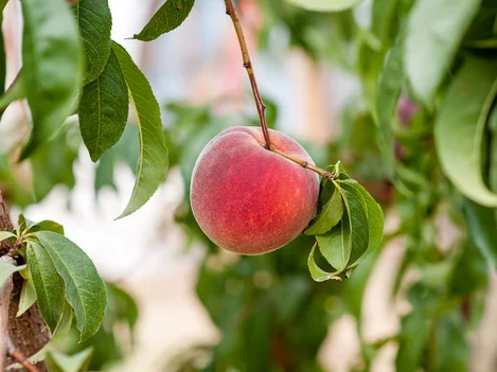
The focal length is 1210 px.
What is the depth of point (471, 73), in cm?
61.7
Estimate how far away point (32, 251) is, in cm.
71.1
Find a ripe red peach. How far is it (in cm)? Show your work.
Position in the image: (252, 191)
Edges: (199, 155), (305, 226)
Size in pixels = √((305 − 199)² + (226 − 155)²) = 128 px
True size ≈ 7.4 cm
Depth = focal length × true size ÷ size in pixels = 1210 × 7.4 ÷ 128 = 70.0 cm
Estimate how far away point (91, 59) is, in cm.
67.0
